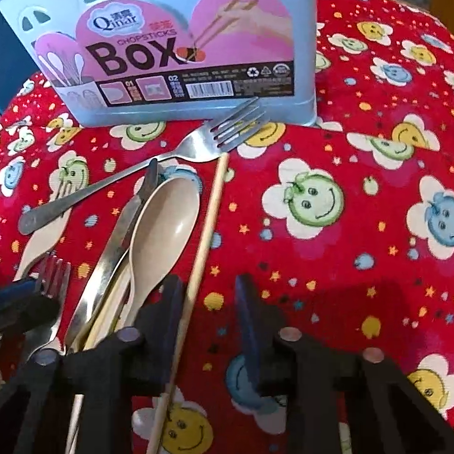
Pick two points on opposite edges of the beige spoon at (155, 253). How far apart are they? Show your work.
Actual span ~ 2.3 cm
Edges: (131, 242), (175, 263)
Apparent span = sqrt((175 - 131)**2 + (263 - 242)**2) = 49 px
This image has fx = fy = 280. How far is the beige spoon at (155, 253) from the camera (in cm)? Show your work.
Distance from the camera = focal length * actual span / apparent span = 280 * 2.3 / 49 = 13.1 cm
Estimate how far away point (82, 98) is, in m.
0.173
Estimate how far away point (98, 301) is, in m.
0.125
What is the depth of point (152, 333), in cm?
8.1
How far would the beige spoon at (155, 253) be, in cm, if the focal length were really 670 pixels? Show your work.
Distance from the camera = focal length * actual span / apparent span = 670 * 2.3 / 49 = 31.4 cm
